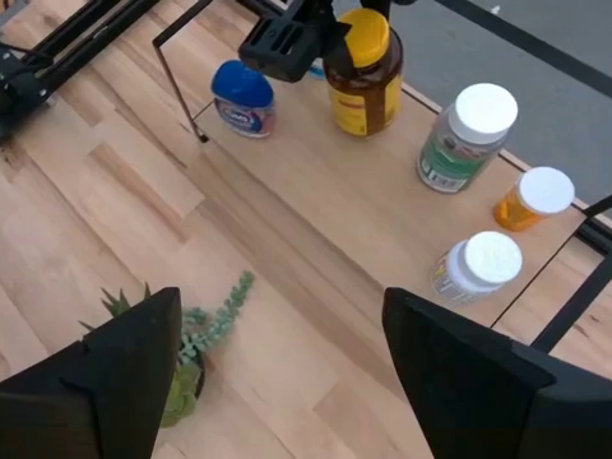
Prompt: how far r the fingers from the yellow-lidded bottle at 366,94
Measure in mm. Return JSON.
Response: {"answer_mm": 323}

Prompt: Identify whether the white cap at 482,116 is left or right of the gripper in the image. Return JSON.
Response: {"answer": "right"}

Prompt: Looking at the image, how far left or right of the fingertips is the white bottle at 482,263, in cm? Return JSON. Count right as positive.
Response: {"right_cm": 17.6}

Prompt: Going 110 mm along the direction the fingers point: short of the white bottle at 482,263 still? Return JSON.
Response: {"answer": true}

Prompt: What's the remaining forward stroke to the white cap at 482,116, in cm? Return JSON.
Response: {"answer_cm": 26.7}

